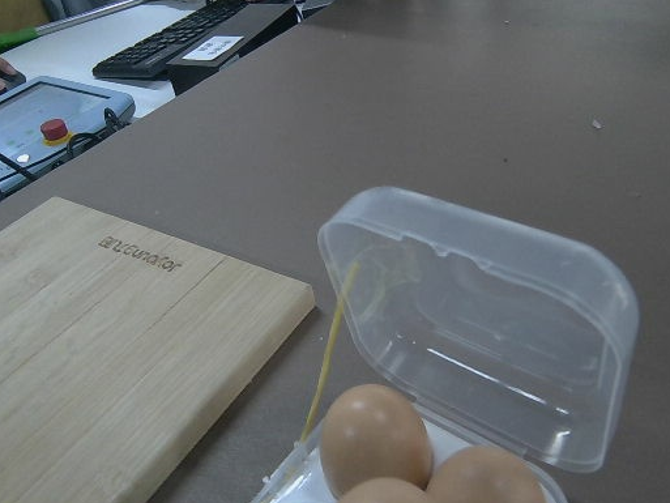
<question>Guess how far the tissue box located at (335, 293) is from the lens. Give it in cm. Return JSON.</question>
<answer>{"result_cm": null}</answer>
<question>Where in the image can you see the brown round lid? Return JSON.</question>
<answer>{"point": null}</answer>
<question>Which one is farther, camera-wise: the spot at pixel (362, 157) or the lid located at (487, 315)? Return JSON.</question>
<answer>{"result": "spot at pixel (362, 157)"}</answer>
